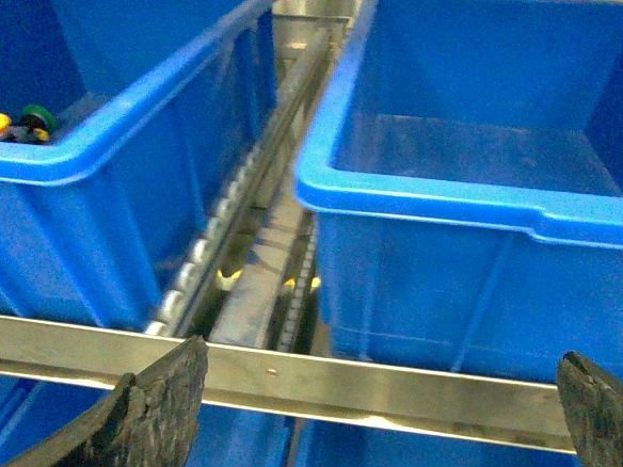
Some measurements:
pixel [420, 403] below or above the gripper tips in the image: below
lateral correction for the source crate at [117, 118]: left by 0.14 m
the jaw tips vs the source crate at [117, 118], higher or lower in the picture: lower
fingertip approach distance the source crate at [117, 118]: 0.19 m
